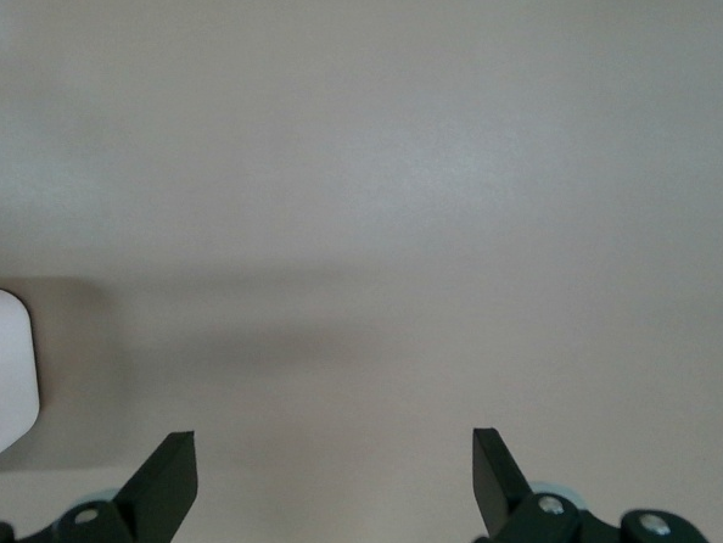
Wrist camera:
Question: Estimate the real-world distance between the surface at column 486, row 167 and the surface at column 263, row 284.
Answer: 0.312 meters

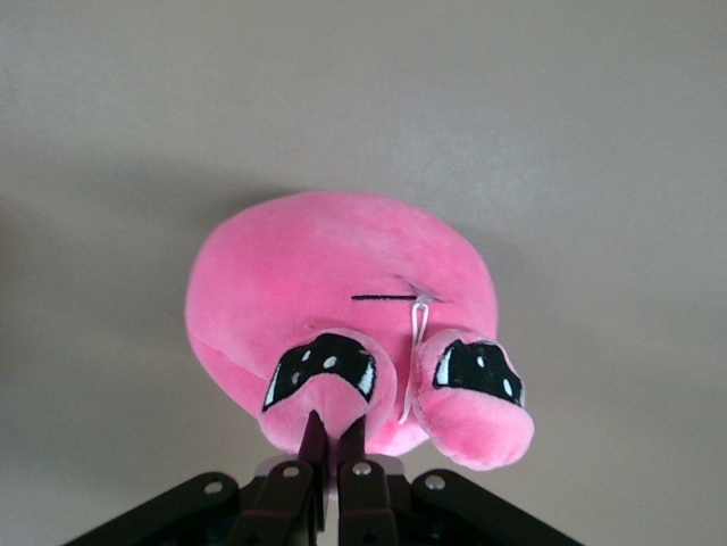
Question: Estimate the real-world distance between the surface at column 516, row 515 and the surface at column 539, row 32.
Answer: 0.348 meters

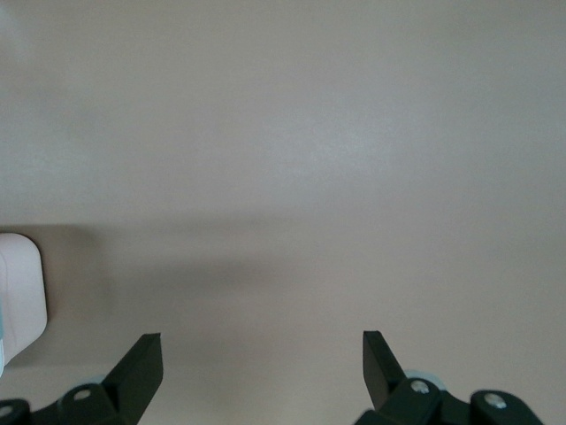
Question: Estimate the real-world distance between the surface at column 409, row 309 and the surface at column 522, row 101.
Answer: 0.404 meters

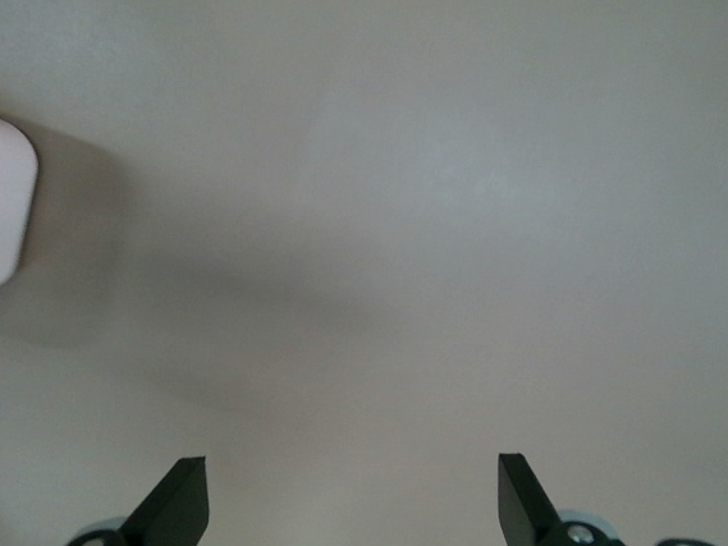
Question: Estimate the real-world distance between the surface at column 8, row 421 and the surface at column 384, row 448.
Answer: 0.473 meters

